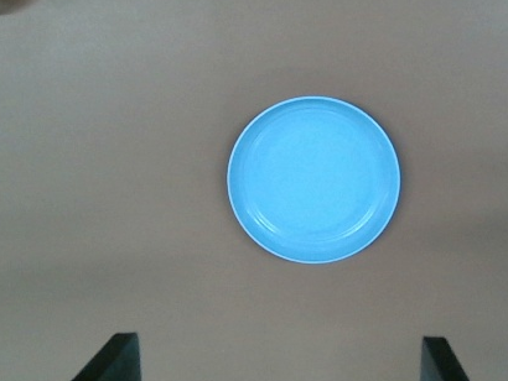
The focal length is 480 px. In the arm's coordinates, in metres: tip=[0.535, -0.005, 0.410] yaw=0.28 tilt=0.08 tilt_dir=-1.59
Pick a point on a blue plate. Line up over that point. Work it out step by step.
Blue plate: at (315, 181)
Where the gripper would land: (311, 158)
Error right in the image ~ 0.003 m
Error up in the image ~ -0.028 m
Image right, in the arm's axes = (cos(yaw), sin(yaw)) = (cos(0.28), sin(0.28)) = (0.961, 0.276)
Image up, in the arm's axes = (-sin(yaw), cos(yaw)) = (-0.276, 0.961)
Move = error right * image right + error up * image up = 0.003 * (0.961, 0.276) + (-0.028) * (-0.276, 0.961) = (0.011, -0.026) m
New position = tip + move = (0.535, -0.005) + (0.011, -0.026) = (0.546, -0.031) m
Length of the move = sqrt(0.011**2 + (-0.026)**2) = 0.028 m
Already lined up (within 0.02 m)? 0.028 >= 0.02, so no
